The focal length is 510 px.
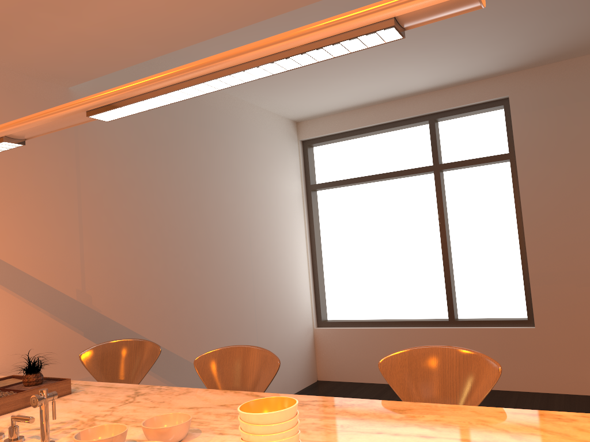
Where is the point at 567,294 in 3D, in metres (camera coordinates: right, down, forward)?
(2.44, 0.66, 4.59)

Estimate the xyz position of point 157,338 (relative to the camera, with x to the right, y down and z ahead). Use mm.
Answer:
(-996, 850, 3703)

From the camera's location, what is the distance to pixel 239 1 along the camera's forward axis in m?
2.35

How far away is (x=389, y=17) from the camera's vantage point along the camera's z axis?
1.00 m

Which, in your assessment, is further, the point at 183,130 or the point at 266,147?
the point at 266,147

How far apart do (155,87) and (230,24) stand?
1.45m

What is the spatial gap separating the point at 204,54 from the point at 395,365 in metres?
2.92

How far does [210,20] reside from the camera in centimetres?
251

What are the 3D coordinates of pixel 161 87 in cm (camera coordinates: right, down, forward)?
(-33, -34, 128)

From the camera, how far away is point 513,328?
481 centimetres

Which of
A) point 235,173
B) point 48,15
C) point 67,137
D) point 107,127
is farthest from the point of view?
point 235,173

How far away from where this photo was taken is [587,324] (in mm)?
4496

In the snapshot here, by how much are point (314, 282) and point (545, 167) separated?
107 inches

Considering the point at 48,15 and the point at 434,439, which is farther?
the point at 48,15

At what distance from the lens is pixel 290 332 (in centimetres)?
538

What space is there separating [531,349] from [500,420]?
12.4 ft

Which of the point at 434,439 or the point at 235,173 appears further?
the point at 235,173

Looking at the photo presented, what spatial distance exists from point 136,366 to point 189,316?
4.68 ft

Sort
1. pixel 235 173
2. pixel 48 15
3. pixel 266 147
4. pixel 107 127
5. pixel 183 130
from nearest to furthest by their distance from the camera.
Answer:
pixel 48 15
pixel 107 127
pixel 183 130
pixel 235 173
pixel 266 147

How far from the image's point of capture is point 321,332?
5813mm

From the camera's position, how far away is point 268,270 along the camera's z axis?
5.13m

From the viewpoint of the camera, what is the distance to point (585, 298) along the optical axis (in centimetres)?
451

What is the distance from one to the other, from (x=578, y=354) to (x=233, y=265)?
10.4 ft
